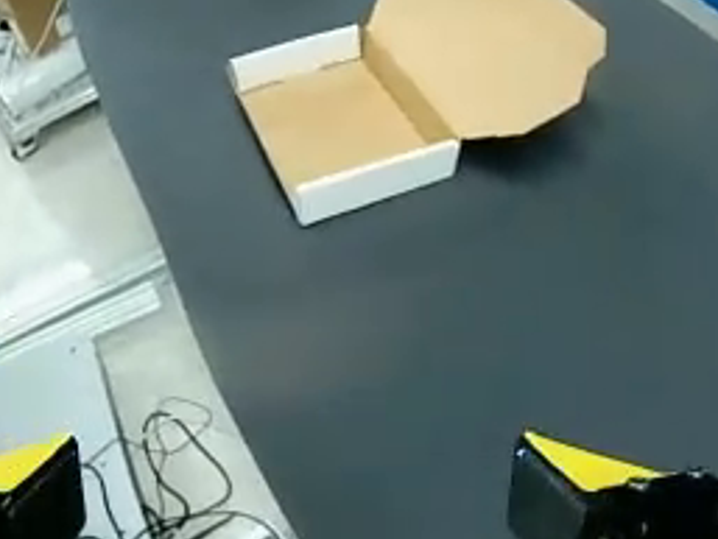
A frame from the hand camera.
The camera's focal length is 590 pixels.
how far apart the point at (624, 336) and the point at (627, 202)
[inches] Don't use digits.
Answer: five inches
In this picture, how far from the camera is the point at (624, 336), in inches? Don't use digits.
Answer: sixteen inches
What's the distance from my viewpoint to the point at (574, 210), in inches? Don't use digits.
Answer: nineteen inches
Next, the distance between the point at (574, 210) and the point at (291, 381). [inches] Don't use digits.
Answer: eleven inches
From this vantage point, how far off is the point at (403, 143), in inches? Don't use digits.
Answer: twenty-one inches
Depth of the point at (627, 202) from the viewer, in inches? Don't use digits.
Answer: nineteen inches
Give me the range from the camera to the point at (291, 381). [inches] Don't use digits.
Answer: sixteen inches
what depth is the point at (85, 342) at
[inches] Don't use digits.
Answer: forty-seven inches
